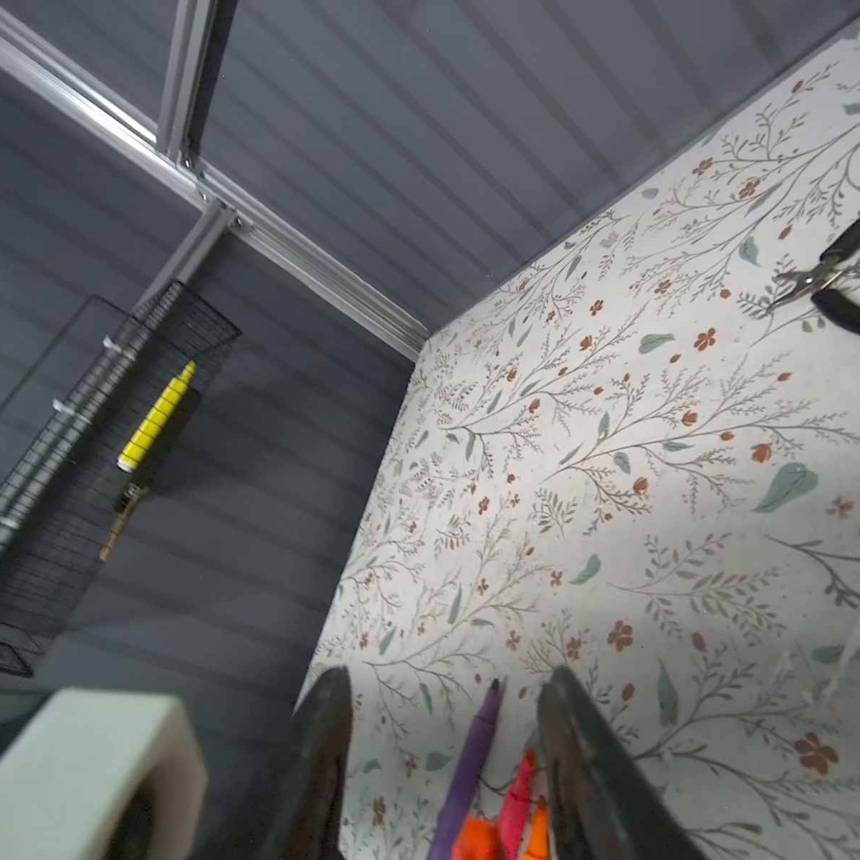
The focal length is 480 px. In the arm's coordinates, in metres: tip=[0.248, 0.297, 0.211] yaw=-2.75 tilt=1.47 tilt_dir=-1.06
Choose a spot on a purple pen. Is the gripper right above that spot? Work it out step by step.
Purple pen: pixel (474, 751)
Spot straight below the gripper: below the picture
Error right in the picture: about -0.192 m
Error up in the picture: about 0.095 m
Picture right, in the arm's axes = (cos(yaw), sin(yaw)) = (cos(-2.75), sin(-2.75)) = (-0.924, -0.382)
Picture up, in the arm's axes = (-sin(yaw), cos(yaw)) = (0.382, -0.924)
Move = error right * picture right + error up * picture up = -0.192 * (-0.924, -0.382) + 0.095 * (0.382, -0.924) = (0.214, -0.014) m
Goal = tip + move = (0.248, 0.297) + (0.214, -0.014) = (0.462, 0.283) m
Distance to move = sqrt(0.214^2 + (-0.014)^2) = 0.214 m
Lined up (within 0.02 m)? 0.214 >= 0.02, so no
